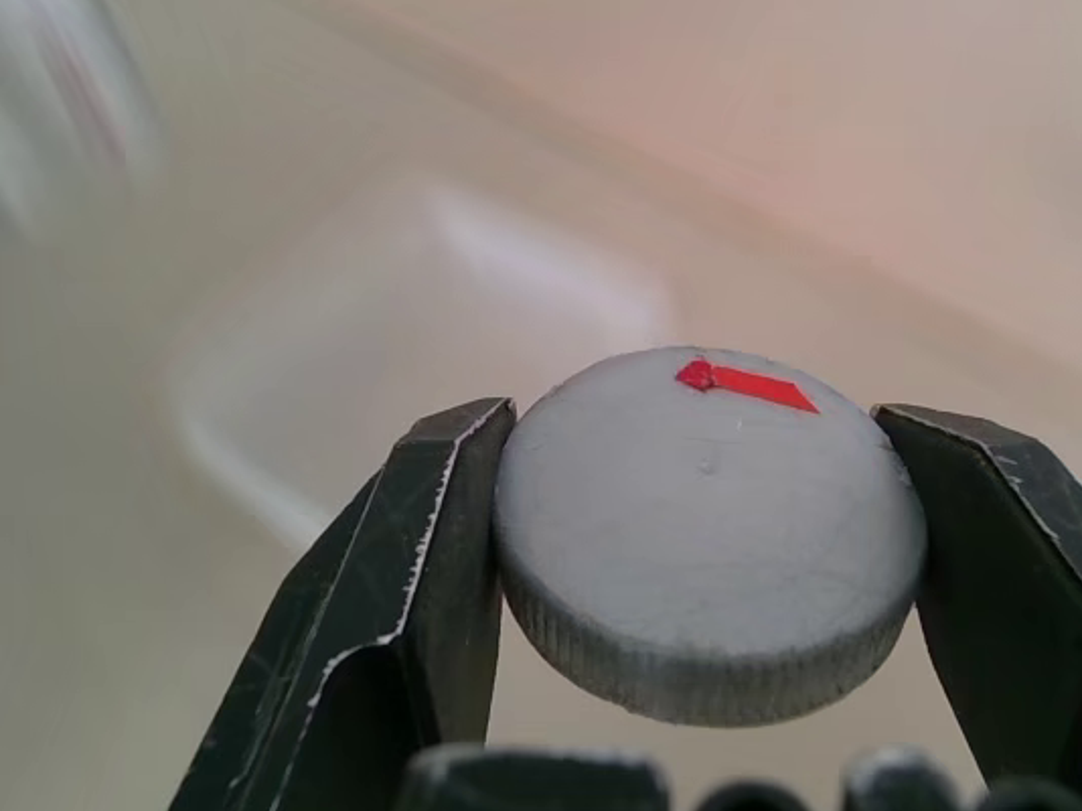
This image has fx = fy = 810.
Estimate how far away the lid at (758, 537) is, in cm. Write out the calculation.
Actual size ≈ 4.4 cm
Edges: (497, 537), (924, 537)
Size in pixels = 924 - 497 = 427 px
Distance = focal length × actual size / size in pixels = 810 × 4.4 / 427 = 8.3 cm
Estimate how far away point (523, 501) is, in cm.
8.5
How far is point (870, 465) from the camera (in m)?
0.090
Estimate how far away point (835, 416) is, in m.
0.096
